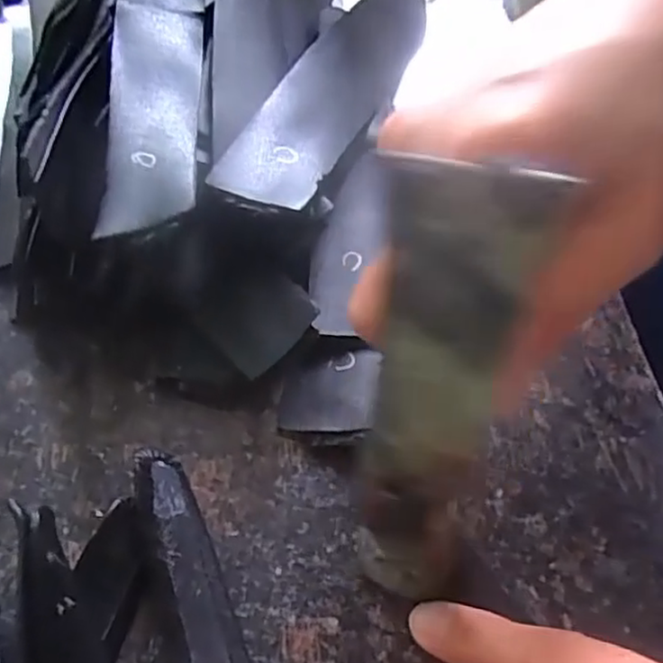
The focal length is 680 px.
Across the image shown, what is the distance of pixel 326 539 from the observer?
0.715ft

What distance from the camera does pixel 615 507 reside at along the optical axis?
23.3 cm

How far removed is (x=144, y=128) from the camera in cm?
24.0

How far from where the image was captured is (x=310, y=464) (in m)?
0.232

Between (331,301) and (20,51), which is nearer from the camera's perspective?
(331,301)

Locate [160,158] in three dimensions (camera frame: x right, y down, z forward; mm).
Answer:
(-58, -57, 230)

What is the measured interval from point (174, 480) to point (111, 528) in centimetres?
2.7

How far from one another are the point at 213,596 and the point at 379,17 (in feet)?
0.878

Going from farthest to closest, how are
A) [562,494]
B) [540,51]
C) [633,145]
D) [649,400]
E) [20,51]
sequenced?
[20,51] → [649,400] → [562,494] → [540,51] → [633,145]

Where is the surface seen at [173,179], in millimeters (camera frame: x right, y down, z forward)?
(-52, -49, 222)

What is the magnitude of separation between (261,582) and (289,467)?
40mm

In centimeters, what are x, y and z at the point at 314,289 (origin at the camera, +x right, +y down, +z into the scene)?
(-0.7, -1.5, 25.8)

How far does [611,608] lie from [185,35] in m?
0.255

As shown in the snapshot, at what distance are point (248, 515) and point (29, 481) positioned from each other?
0.248 ft

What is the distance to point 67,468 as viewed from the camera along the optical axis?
223 millimetres

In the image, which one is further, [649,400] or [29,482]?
[649,400]

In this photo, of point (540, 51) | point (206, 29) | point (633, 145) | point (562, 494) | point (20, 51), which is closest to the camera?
point (633, 145)

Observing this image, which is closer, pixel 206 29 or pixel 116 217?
pixel 116 217

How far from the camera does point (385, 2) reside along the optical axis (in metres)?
0.336

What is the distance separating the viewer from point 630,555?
0.733 ft

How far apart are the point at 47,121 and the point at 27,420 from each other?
0.102 metres

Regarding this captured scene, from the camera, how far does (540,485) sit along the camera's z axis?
0.234 meters

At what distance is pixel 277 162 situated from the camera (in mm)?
256
